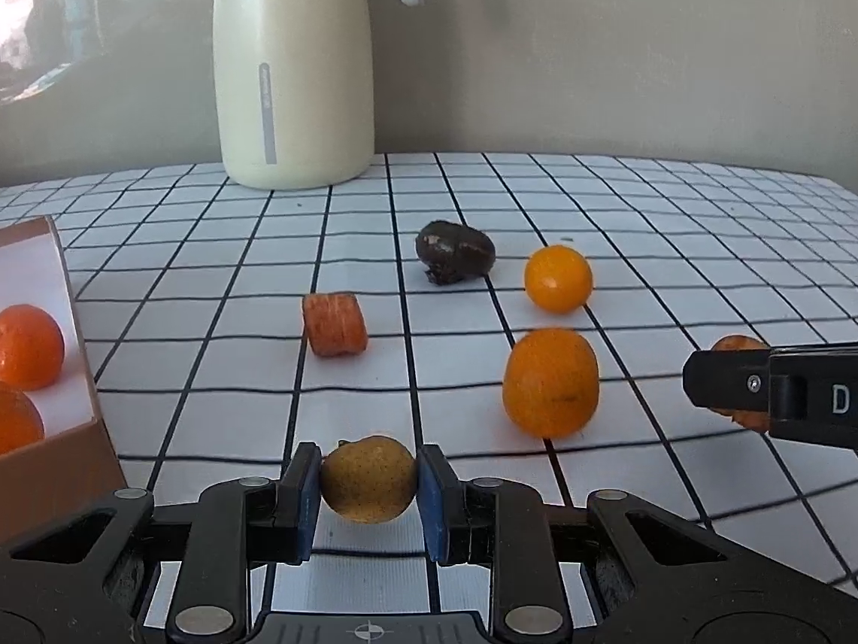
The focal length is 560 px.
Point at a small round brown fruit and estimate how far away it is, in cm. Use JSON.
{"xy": [368, 480], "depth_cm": 13.2}
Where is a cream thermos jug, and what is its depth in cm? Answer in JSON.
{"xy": [292, 15], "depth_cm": 37.2}
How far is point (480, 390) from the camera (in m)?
0.223
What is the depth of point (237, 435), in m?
0.204
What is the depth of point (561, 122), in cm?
54.0
